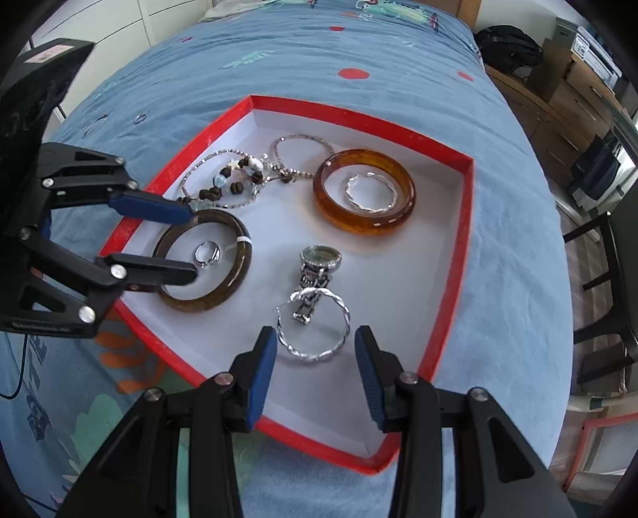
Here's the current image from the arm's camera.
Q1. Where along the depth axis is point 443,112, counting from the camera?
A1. Somewhere near 8.8 inches.

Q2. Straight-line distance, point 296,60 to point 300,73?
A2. Approximately 2.8 inches.

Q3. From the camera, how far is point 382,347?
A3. Estimated at 4.9 inches.

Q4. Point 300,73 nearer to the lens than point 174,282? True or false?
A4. False

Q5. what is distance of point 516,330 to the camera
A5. About 4.9 inches from the camera.

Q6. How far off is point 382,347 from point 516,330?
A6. Close to 4.1 inches.

